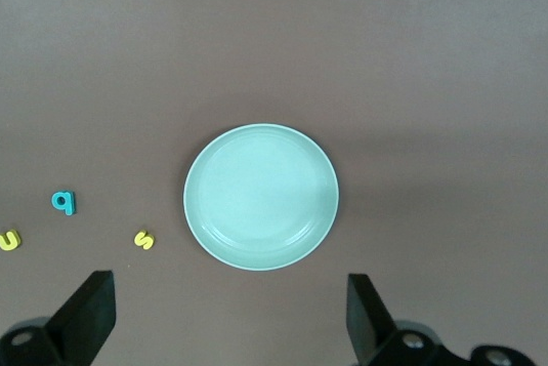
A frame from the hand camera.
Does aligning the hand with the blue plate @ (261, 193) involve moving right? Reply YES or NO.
YES.
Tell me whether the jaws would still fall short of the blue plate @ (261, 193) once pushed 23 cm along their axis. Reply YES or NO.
YES.
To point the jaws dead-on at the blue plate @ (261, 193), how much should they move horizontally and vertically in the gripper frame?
Right: 1.6 cm, down: 5.6 cm.
